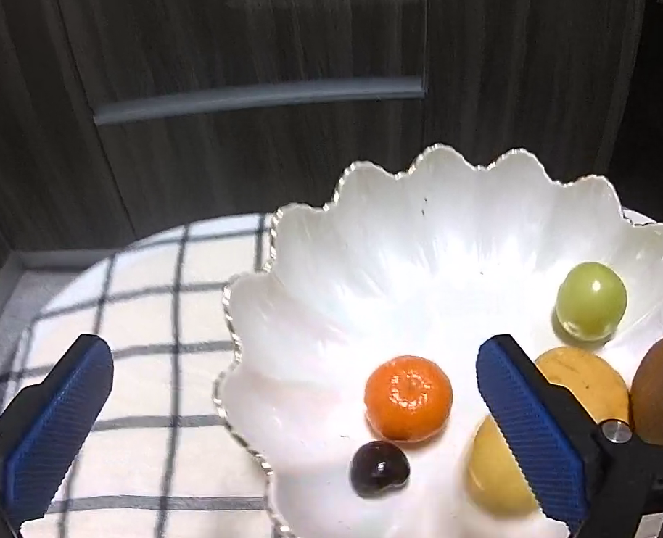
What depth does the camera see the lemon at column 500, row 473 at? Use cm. Around 18.0 cm.
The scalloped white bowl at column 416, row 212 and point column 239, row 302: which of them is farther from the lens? The scalloped white bowl at column 416, row 212.
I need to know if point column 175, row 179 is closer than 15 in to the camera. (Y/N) N.
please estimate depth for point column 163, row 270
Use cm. Around 33.1 cm.
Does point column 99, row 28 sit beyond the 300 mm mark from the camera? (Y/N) Y.
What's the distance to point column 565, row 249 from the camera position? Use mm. Around 287 mm.
